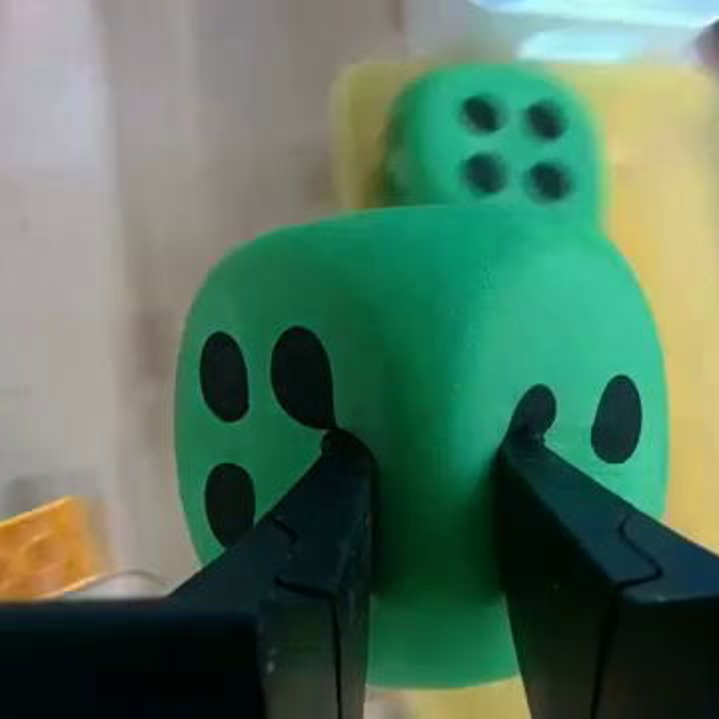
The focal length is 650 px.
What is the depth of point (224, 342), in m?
0.119
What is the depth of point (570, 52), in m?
0.289
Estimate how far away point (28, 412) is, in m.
0.262
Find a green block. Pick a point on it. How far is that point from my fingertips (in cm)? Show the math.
Where the fingertips would meet: pixel (441, 468), depth ≈ 10.9 cm
Green block: pixel (386, 320), depth ≈ 9.5 cm
Forward = object depth - fingertip depth = 9.5 - 10.9 = -1.4 cm
Right of the fingertips ≈ -0.9 cm
Down from the fingertips ≈ -2.4 cm
Straight-line distance = sqrt(forward^2 + right^2 + down^2) = sqrt((-1.4)^2 + (-0.9)^2 + (-2.4)^2) = 2.9 cm
